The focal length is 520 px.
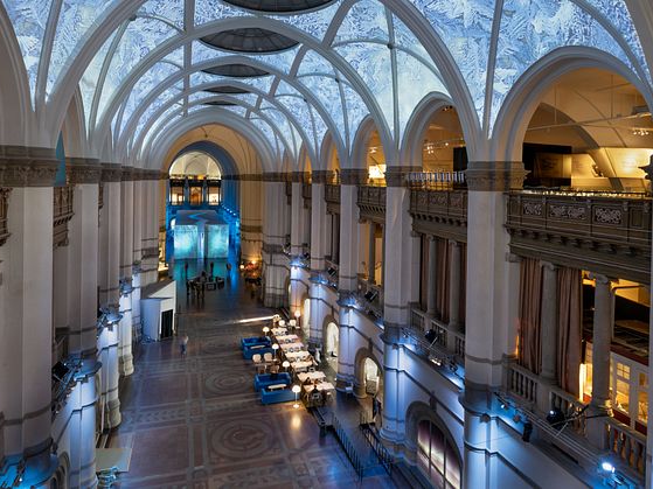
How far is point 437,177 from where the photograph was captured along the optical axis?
44.6ft

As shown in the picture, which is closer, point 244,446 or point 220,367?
point 244,446

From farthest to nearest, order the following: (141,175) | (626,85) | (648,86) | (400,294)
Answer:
(141,175), (400,294), (626,85), (648,86)

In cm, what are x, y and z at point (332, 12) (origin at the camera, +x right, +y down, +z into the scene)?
(14, -603, 1355)

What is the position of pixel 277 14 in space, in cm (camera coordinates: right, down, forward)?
(-131, -612, 1382)

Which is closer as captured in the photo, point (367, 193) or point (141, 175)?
point (367, 193)

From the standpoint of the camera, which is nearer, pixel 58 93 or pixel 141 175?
pixel 58 93

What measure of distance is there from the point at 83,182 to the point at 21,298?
193 inches

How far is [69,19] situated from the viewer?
8400mm

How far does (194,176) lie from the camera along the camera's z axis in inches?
2148

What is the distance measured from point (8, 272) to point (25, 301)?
49 cm

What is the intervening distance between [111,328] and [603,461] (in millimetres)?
12728

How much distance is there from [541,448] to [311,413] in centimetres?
894

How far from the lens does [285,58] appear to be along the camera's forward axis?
702 inches

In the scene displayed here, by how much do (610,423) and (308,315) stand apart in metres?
17.7

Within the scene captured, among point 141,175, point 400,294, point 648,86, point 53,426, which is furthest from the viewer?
point 141,175

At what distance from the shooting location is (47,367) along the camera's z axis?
26.9ft

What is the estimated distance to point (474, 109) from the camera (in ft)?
35.6

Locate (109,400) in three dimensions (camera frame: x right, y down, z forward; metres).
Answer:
(-6.55, 4.72, 15.46)

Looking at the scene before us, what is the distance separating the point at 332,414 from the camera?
53.6 feet

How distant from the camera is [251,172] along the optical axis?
123 feet

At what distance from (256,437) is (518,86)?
11.5 metres

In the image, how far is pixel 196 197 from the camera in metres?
54.8
